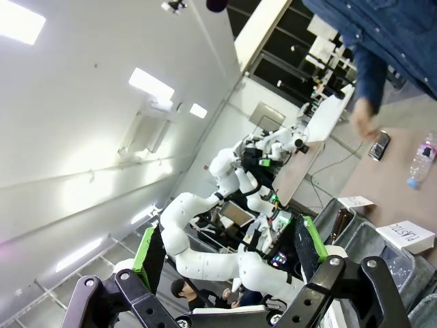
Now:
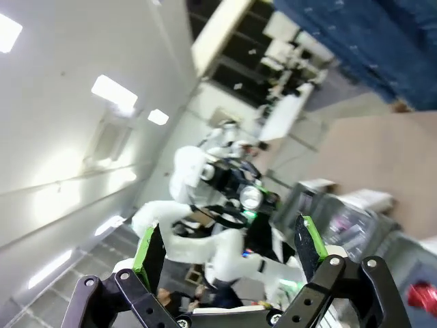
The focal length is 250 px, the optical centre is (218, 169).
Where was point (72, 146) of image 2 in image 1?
[106, 137]
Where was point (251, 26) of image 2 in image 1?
[293, 22]
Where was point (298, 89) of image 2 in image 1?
[342, 90]
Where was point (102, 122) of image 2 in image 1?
[139, 114]
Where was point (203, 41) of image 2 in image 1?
[246, 35]
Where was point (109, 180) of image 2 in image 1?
[146, 171]
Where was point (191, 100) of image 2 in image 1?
[233, 94]
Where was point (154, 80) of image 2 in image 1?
[195, 73]
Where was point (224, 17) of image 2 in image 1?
[268, 11]
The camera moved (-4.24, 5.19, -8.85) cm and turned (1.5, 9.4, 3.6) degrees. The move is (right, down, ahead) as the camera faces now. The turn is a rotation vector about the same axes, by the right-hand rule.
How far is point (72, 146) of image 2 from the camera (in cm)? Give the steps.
Match in image 1: (106, 137)
Lens distortion: too large to triangulate
Depth by eye ≈ 229.0 cm
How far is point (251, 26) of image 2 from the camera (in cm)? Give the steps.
Match in image 1: (293, 22)
Lens distortion: too large to triangulate
Depth by eye ≈ 565.9 cm
